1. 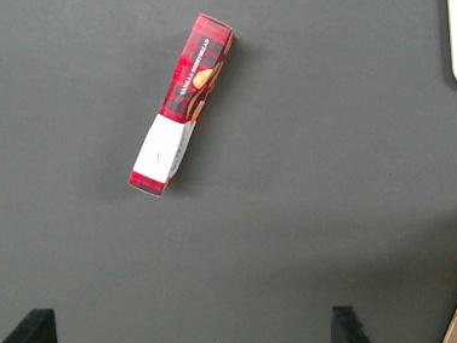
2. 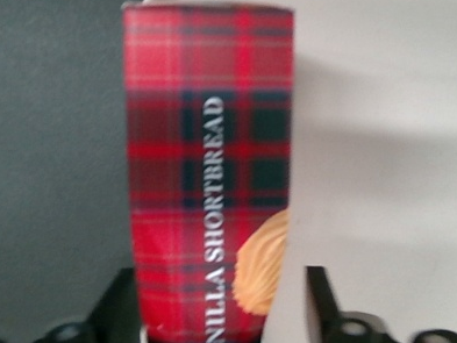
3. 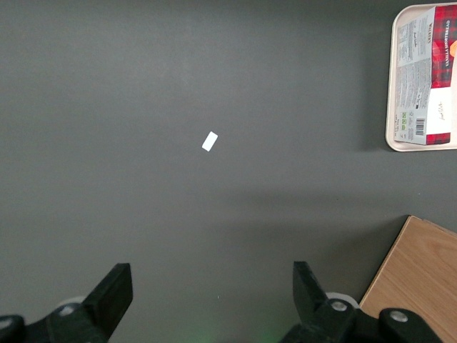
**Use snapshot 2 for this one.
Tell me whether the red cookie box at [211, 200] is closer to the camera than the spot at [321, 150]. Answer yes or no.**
Yes

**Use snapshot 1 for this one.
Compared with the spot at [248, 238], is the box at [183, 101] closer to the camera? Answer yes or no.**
Yes

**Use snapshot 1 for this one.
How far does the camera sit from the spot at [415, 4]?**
~0.599 metres

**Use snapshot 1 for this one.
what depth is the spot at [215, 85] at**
~0.621 metres

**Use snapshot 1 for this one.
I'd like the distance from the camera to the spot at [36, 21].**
~0.613 metres

